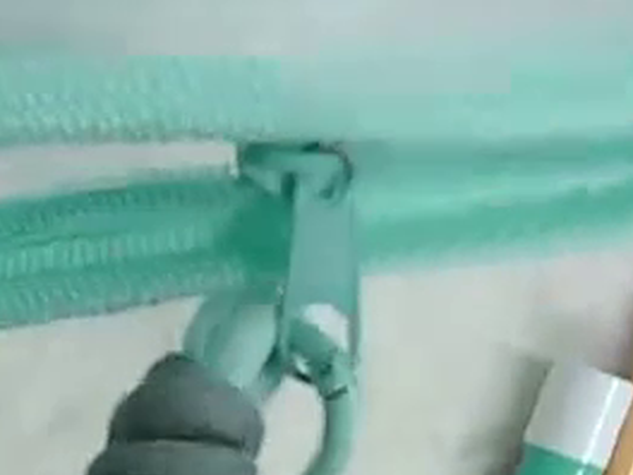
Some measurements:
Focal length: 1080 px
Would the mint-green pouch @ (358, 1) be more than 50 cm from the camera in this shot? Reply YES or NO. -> NO
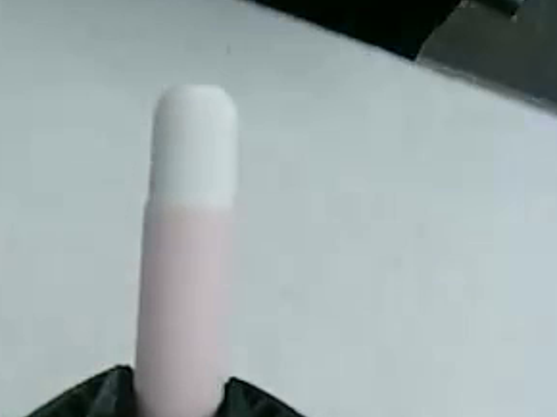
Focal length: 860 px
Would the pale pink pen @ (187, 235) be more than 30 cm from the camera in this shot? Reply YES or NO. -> NO
